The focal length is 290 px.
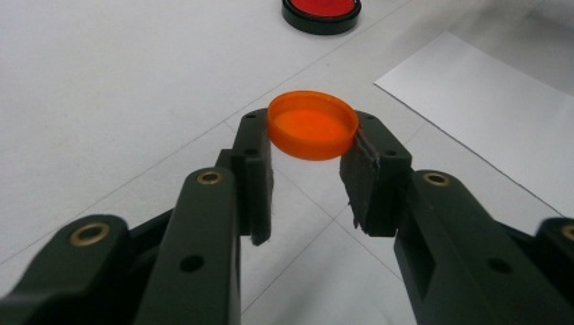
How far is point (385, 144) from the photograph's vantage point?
0.09 meters

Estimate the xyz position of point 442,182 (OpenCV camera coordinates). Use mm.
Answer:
(43, 6, 79)

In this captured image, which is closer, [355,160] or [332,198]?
[355,160]

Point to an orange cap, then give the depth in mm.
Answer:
(312, 125), 108 mm

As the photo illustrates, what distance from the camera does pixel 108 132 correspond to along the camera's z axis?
17.3 cm

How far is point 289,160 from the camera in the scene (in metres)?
0.17

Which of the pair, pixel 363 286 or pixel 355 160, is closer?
pixel 355 160

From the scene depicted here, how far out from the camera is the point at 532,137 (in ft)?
0.63

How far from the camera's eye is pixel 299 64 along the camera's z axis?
22.0 cm

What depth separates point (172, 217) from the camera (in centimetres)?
6.5

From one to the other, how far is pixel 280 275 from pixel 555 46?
1.010ft

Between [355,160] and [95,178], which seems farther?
[95,178]

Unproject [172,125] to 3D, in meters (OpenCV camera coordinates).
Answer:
(-0.069, -0.022, 0.179)

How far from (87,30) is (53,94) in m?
0.07

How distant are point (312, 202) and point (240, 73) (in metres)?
0.11

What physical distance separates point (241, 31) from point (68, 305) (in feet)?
0.76

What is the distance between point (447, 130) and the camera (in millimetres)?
191

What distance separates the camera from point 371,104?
20.1 centimetres
